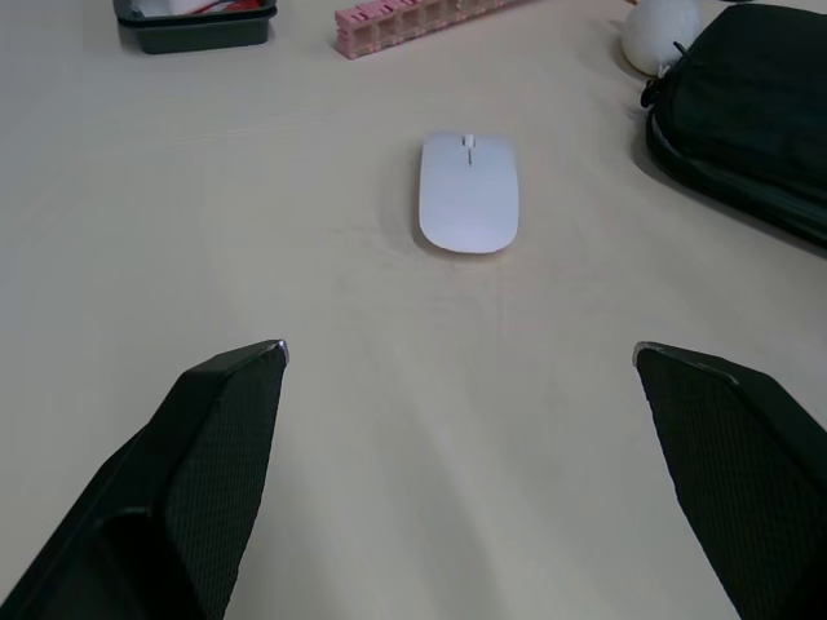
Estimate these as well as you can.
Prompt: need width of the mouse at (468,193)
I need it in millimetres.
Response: The real-world width of the mouse at (468,193) is close to 57 mm.

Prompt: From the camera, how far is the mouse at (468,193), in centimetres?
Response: From where the picture was taken, the mouse at (468,193) is about 29 cm away.

